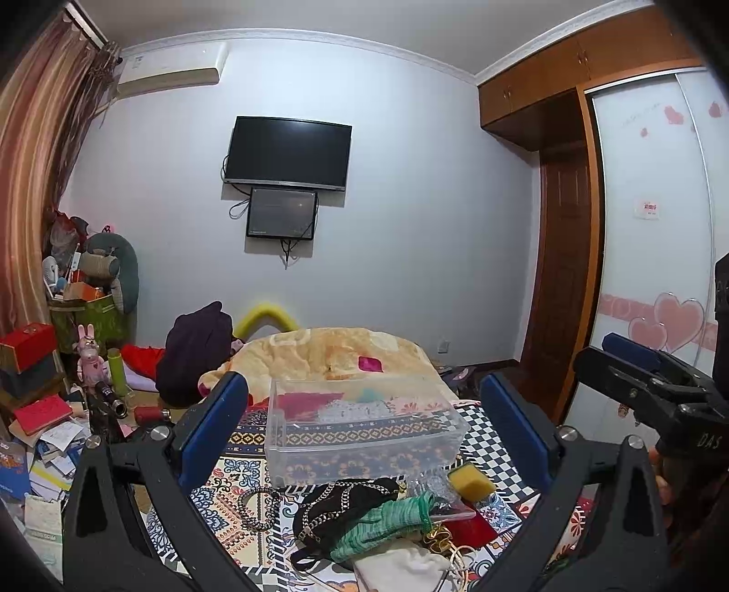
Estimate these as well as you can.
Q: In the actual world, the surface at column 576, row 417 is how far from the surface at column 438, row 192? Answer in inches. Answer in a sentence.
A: The 3D distance between the surface at column 576, row 417 and the surface at column 438, row 192 comes to 67.0 inches.
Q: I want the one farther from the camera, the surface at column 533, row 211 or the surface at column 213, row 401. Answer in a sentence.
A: Of the surface at column 533, row 211 and the surface at column 213, row 401, the more remote from the camera is the surface at column 533, row 211.
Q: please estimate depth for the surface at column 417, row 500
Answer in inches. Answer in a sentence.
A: The distance between the camera and the surface at column 417, row 500 comes out to 7.8 inches.
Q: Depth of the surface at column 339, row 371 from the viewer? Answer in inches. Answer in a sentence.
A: The camera sees the surface at column 339, row 371 at a depth of 34.1 inches.
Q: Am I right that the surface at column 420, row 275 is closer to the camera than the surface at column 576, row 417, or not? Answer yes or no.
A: No
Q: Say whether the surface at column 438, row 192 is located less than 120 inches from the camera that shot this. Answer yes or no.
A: Yes
